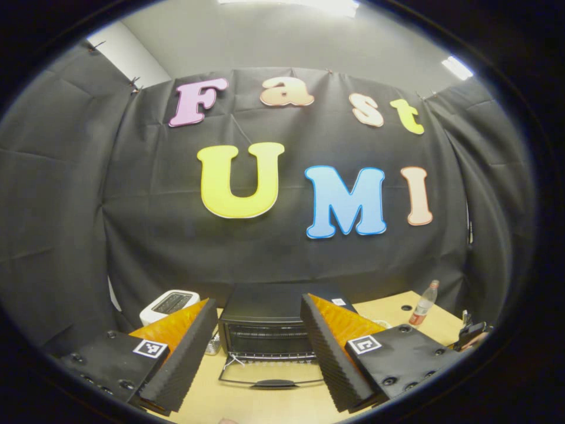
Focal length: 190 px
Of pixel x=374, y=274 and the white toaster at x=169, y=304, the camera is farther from pixel x=374, y=274.
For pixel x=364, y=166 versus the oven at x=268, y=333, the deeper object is pixel x=364, y=166.
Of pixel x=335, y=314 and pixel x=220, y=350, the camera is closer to pixel x=335, y=314.
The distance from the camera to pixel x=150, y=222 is 0.647 m.
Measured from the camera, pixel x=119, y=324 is 0.521 m away.
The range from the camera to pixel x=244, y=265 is 0.686 m.
